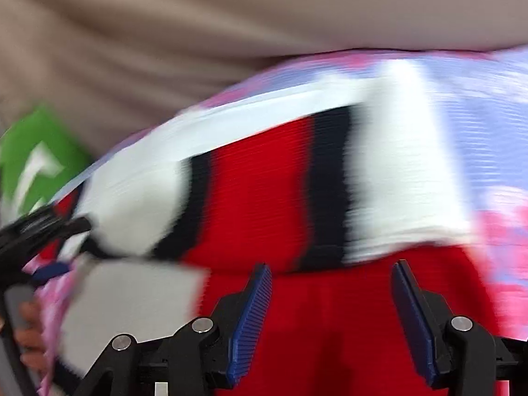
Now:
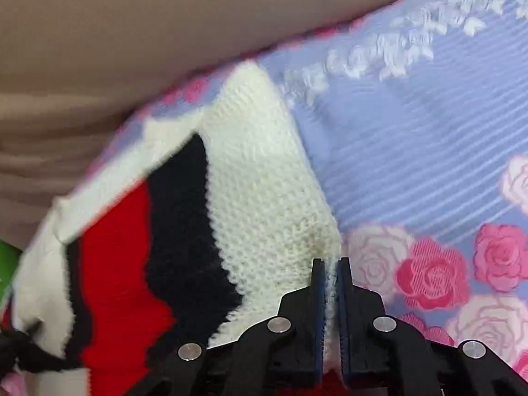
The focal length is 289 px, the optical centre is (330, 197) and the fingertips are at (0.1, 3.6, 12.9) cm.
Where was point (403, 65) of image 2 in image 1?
out of view
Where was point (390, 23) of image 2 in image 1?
[520, 66]
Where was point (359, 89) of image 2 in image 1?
[498, 105]
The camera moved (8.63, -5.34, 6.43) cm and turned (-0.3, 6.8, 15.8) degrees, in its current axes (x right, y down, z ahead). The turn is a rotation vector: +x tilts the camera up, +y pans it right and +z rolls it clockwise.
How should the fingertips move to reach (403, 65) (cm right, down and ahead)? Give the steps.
Same point in image 1: out of view, so can't triangulate
Estimated depth ≈ 18.4 cm
Right of the camera ≈ 5.1 cm
Down from the camera ≈ -9.4 cm
From the fingertips = (right, down, depth) − fingertips = (5.1, -9.4, 18.4) − (0.1, 3.6, 12.9) = (5.0, -13.0, 5.5) cm
Would closing now pinch that exact spot? no
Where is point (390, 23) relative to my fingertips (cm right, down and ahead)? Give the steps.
Same point in image 1: (520, 66)
Lens distortion: too large to triangulate
Estimated depth ≈ 21.3 cm
Right of the camera ≈ 5.2 cm
Down from the camera ≈ -15.1 cm
From the fingertips = (right, down, depth) − fingertips = (5.2, -15.1, 21.3) − (0.1, 3.6, 12.9) = (5.1, -18.7, 8.4) cm
Would closing now pinch that exact spot? no
